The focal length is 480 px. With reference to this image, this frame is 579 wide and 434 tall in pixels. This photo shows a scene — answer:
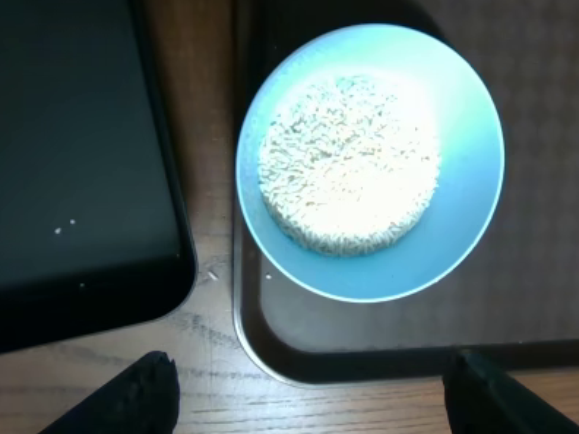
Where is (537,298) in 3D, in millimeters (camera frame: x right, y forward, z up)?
(152, 284, -50)

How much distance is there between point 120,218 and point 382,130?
138 millimetres

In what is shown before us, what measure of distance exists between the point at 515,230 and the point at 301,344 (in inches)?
5.53

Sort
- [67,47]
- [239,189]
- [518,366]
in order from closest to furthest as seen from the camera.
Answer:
[239,189] < [67,47] < [518,366]

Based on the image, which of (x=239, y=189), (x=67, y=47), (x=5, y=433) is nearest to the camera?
(x=239, y=189)

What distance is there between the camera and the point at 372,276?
0.235m

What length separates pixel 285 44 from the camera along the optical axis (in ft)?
0.771

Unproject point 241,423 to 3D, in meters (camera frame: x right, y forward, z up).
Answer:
(-0.027, 0.275, -0.118)

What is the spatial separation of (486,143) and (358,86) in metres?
0.068

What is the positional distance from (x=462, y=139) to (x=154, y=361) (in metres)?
0.191

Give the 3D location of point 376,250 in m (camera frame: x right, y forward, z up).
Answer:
(0.046, 0.250, -0.018)

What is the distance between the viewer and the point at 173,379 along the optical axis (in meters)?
0.097

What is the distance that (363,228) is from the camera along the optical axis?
9.68 inches

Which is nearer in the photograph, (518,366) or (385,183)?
(385,183)

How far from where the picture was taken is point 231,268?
0.839ft

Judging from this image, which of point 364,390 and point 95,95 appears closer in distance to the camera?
point 95,95

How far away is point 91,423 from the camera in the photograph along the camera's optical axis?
6.6cm

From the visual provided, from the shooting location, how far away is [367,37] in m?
0.200

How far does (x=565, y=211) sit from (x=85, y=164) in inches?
10.51

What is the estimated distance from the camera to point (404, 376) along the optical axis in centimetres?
27.2

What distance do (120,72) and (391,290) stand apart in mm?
164

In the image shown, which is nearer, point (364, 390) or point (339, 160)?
point (339, 160)

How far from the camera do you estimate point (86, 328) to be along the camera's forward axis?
0.217 metres
